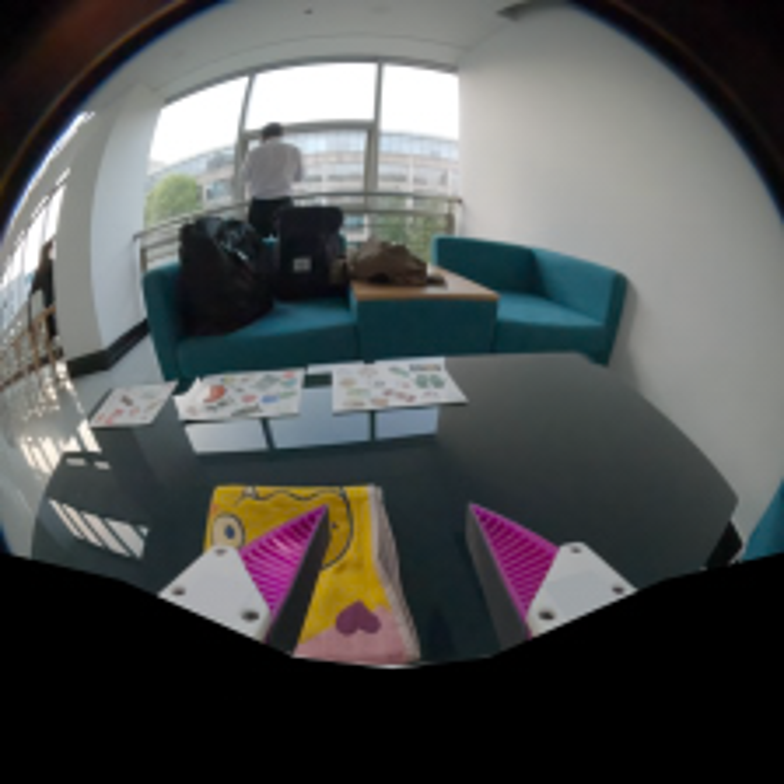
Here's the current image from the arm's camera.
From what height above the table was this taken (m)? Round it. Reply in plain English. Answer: The camera is at 0.26 meters.
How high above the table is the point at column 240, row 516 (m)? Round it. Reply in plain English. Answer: It's 0.03 meters up.
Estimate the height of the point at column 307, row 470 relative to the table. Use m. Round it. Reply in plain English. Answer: Its height is 0.00 meters.
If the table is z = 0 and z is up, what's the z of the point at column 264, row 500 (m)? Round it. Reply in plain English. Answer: Its height is 0.03 meters.
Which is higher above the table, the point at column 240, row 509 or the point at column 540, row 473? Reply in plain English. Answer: The point at column 240, row 509 is higher.
